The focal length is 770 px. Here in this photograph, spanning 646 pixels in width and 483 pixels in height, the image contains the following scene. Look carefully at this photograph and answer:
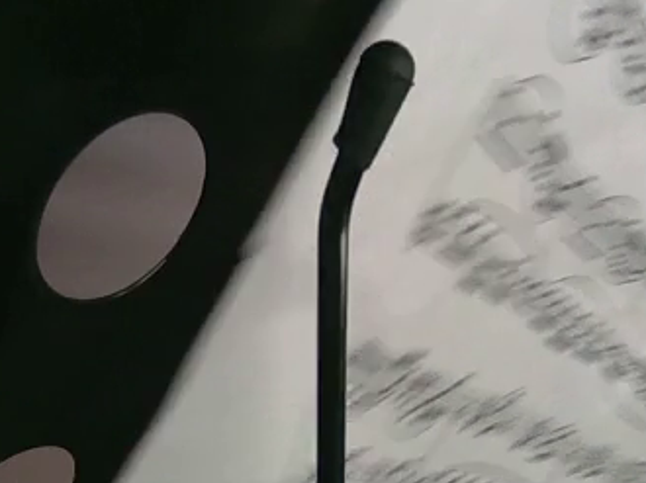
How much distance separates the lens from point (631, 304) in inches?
7.21

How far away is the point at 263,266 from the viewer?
135 millimetres

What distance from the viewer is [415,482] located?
0.16m

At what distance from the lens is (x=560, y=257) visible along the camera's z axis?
6.61 inches
